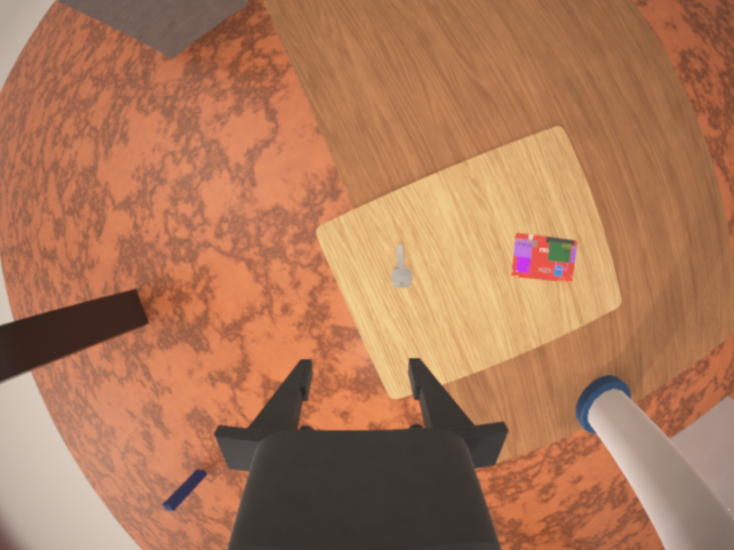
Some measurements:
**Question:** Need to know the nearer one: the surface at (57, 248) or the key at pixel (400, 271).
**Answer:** The key at pixel (400, 271).

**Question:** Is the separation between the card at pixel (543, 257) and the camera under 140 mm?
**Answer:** No.

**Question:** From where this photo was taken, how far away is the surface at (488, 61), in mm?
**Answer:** Approx. 331 mm.

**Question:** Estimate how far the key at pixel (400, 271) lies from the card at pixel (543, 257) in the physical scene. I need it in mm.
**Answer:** Approx. 180 mm.

